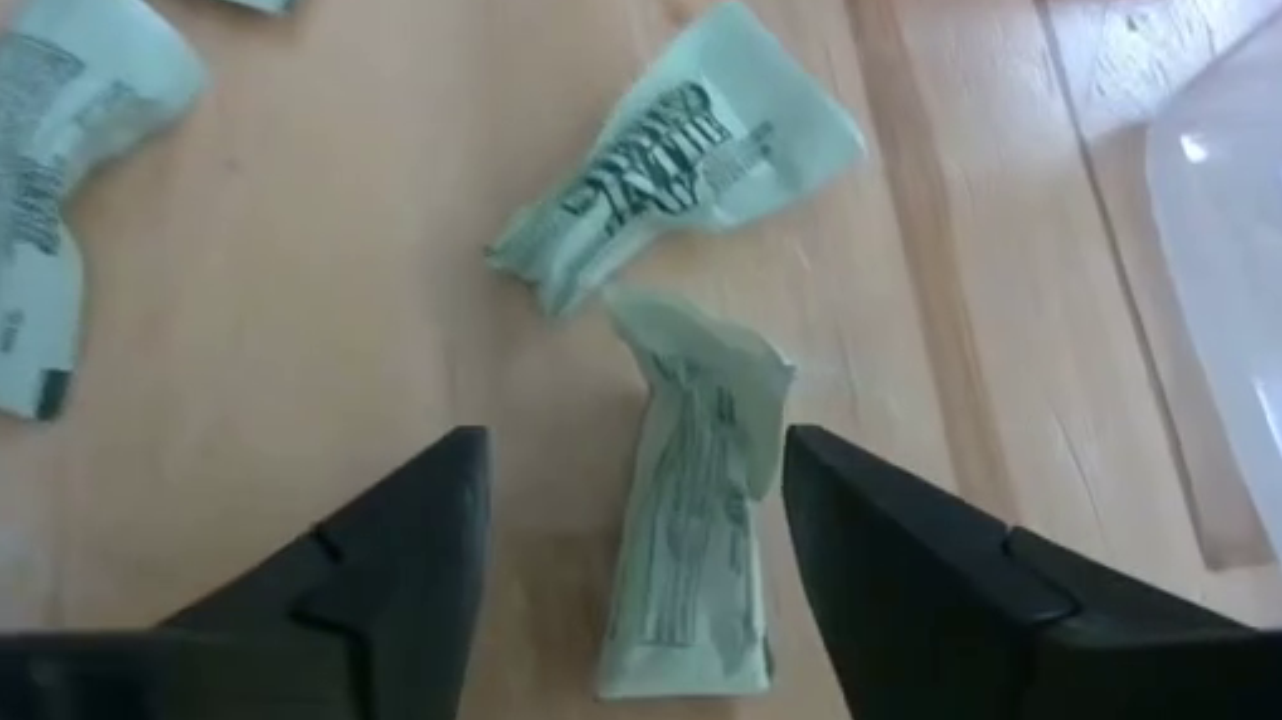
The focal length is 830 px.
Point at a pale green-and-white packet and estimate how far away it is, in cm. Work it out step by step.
Pixel: (686, 640)
Endpoints: (693, 692), (700, 312)
Apparent size = sqrt((700 - 693)^2 + (692 - 312)^2) = 380 px
Physical size ≈ 5.1 cm
Distance = focal length * physical size / apparent size = 830 * 5.1 / 380 = 11.1 cm
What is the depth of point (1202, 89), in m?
0.168
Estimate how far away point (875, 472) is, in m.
0.091
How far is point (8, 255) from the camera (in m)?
0.104
